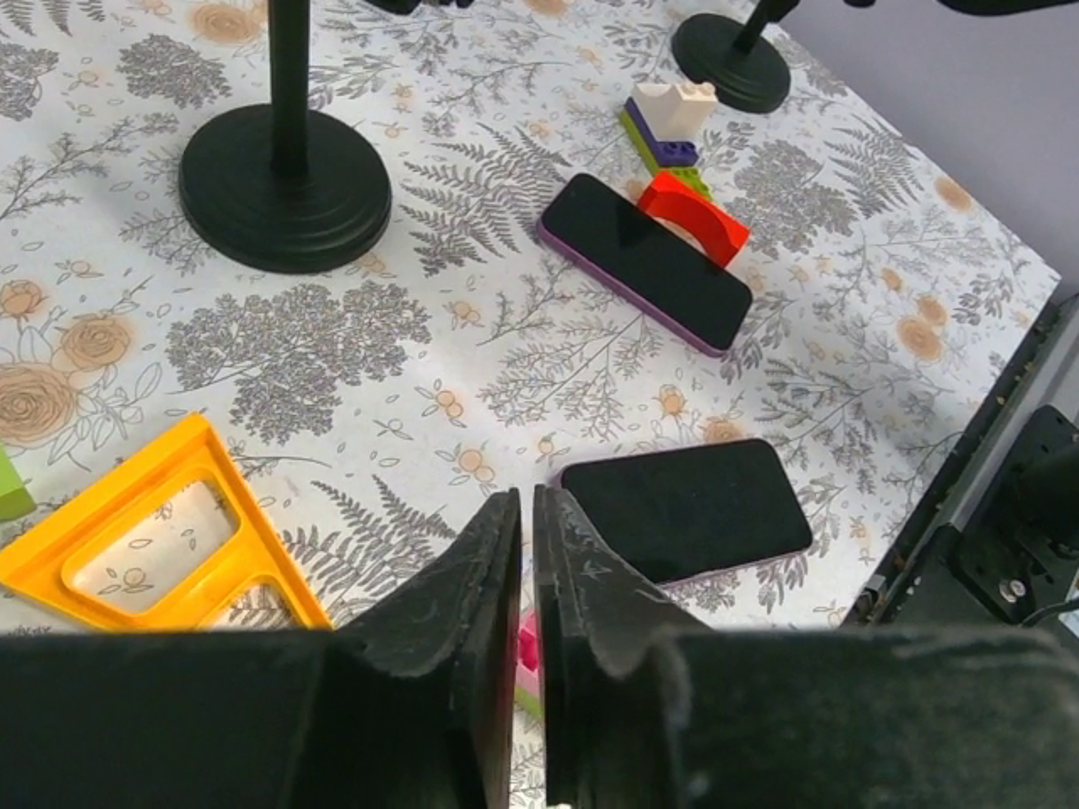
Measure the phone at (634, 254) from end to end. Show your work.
Physical size ≈ 14.5 cm
Edges: (555, 199), (739, 327)
Apparent size = sqrt((739 - 555)^2 + (327 - 199)^2) = 224 px
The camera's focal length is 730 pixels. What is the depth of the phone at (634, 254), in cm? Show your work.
Distance = focal length * physical size / apparent size = 730 * 14.5 / 224 = 47.3 cm
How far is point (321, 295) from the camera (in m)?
0.386
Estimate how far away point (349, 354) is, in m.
0.374
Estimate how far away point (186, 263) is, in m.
0.367
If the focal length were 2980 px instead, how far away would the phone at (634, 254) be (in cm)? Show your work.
Distance = focal length * physical size / apparent size = 2980 * 14.5 / 224 = 192.9 cm
